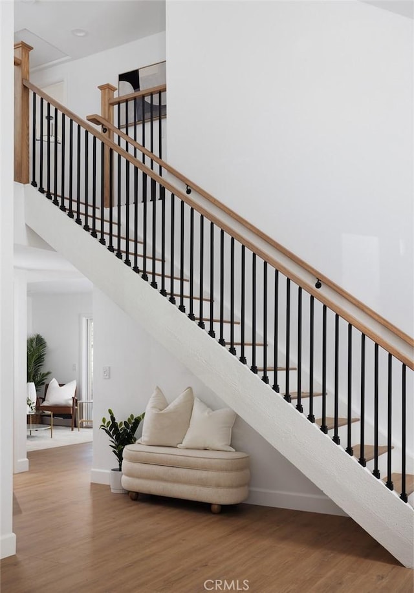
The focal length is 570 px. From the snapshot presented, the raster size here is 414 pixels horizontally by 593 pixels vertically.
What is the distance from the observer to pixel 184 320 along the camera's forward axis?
4.20m

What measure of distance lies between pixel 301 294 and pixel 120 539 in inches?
83.0

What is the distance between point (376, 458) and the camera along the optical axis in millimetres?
3652

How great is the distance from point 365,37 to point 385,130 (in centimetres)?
79

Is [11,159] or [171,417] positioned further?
[171,417]

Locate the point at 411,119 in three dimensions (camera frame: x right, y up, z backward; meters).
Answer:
(1.58, 1.37, -4.42)

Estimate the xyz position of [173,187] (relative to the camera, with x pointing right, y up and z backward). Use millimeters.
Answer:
(-250, 818, -4289)

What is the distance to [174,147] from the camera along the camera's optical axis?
5.67 m

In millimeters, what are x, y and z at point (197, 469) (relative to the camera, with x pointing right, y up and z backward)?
(-76, -1404, -4637)

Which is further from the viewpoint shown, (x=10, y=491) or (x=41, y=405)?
(x=41, y=405)

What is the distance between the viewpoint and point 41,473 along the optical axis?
6.42 metres

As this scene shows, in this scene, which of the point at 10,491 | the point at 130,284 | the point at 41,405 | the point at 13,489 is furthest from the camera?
the point at 41,405

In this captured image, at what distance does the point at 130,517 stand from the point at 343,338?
7.26 feet

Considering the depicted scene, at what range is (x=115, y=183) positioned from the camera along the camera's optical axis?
6633 mm

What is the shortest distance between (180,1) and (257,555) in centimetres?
510

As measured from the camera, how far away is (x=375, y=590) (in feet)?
10.3

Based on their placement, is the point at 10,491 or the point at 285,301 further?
the point at 285,301

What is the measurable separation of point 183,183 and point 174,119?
0.69 meters

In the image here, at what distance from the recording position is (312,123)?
4.88 metres

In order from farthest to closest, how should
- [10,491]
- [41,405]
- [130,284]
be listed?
1. [41,405]
2. [130,284]
3. [10,491]

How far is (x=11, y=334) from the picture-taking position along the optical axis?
12.7 feet

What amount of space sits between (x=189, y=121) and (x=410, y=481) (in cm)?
377

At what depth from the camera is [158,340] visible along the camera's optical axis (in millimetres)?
4316
